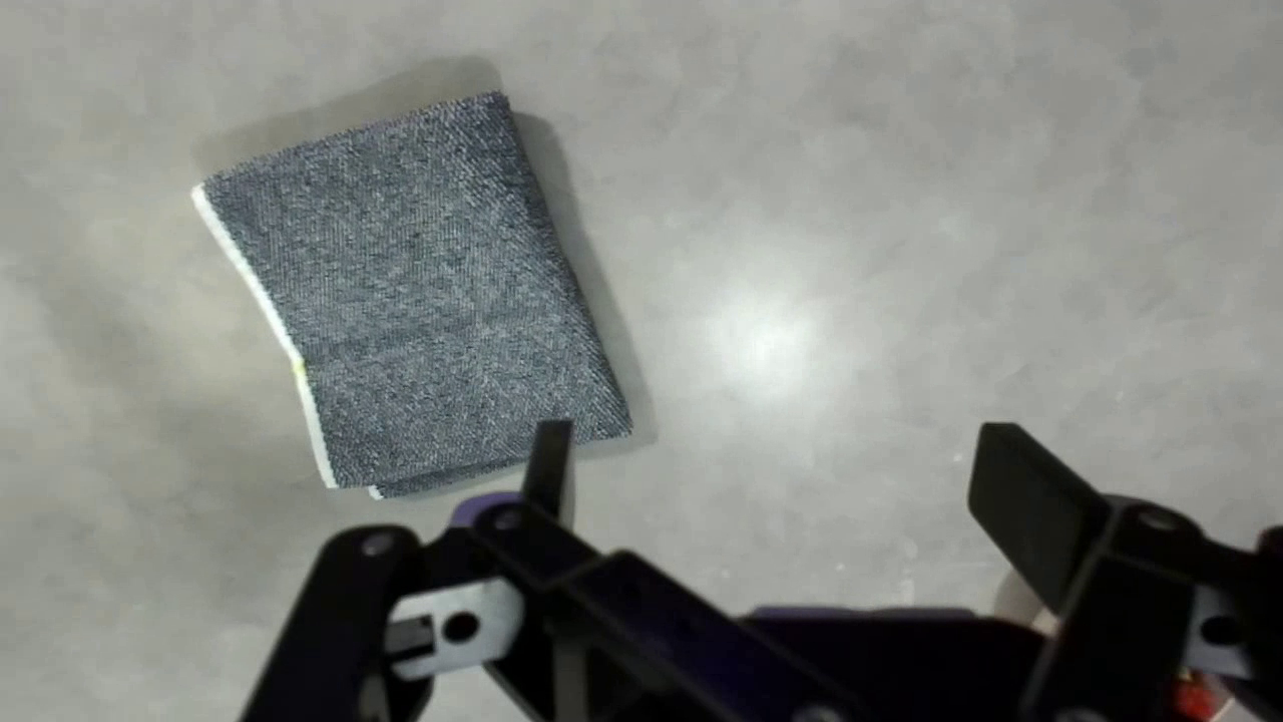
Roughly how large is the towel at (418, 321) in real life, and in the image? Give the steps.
Physical span ≈ 25.3 cm
Edge pixels: (343, 131), (479, 476)
Span in the image = sqrt((479 - 343)^2 + (476 - 131)^2) = 371 px
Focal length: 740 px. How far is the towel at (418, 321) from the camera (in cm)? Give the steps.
Depth = focal length * physical span / span in the image = 740 * 25.3 / 371 = 50.5 cm
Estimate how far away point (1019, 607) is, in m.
0.635
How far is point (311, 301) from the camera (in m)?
0.480
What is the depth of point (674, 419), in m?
0.558
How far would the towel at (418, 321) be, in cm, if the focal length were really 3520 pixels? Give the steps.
Depth = focal length * physical span / span in the image = 3520 * 25.3 / 371 = 240.0 cm
